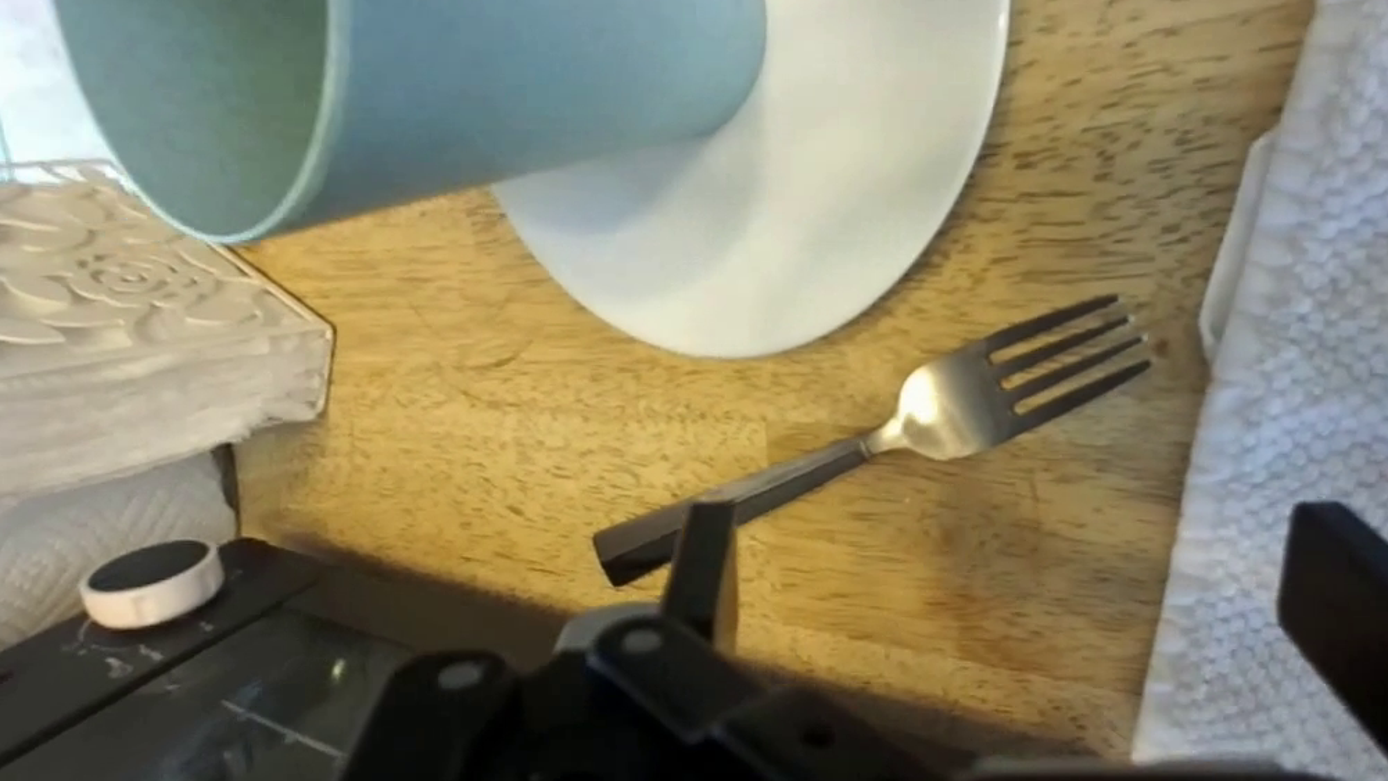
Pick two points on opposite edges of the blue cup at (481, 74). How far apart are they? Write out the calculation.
Real span: about 14.3 cm
Edge pixels: (75, 74), (757, 74)
Span in the image = 757 - 75 = 682 px
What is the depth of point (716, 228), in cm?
28.0
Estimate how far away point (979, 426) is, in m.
0.245
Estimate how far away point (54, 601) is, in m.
0.398
